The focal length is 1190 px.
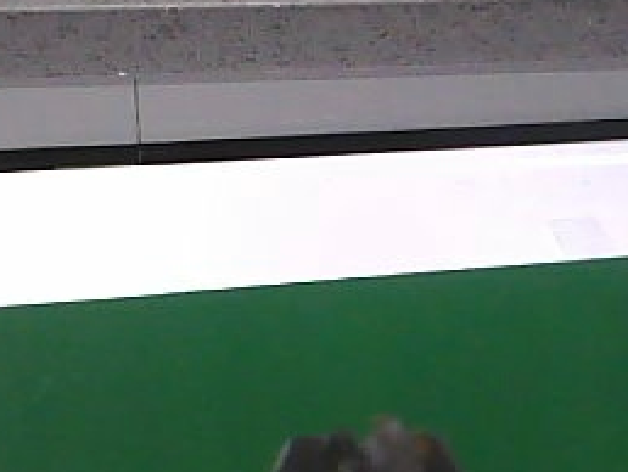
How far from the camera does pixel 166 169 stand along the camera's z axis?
65.7 centimetres

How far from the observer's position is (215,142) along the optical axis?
66.8 cm

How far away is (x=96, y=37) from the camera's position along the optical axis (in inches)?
24.04

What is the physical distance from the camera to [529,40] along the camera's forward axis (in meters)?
0.64

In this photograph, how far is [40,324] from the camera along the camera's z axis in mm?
448

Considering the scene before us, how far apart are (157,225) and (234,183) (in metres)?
0.06

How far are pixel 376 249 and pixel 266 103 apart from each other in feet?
0.36

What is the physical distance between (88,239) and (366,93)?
6.76 inches

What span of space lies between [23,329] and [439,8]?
0.952 ft

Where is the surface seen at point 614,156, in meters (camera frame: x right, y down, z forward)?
(0.173, -0.045, 0.680)

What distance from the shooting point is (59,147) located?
65.8 centimetres

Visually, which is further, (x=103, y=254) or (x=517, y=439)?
(x=103, y=254)

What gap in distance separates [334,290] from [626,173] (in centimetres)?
26.6

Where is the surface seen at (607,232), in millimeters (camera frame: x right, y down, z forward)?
(153, -2, 619)

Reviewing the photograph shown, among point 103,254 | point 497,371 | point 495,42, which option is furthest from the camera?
point 495,42

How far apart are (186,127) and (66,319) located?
0.751 ft

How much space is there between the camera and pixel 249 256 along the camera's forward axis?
59.8cm

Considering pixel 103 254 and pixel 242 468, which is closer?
pixel 242 468

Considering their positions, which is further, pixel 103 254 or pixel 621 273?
pixel 103 254

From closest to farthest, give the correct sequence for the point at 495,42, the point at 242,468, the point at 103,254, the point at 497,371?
1. the point at 242,468
2. the point at 497,371
3. the point at 103,254
4. the point at 495,42

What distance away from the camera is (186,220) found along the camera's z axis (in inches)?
24.44

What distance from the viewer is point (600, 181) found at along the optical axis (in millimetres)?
658

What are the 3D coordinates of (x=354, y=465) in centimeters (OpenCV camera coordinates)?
(0.4, 2.2, 11.2)
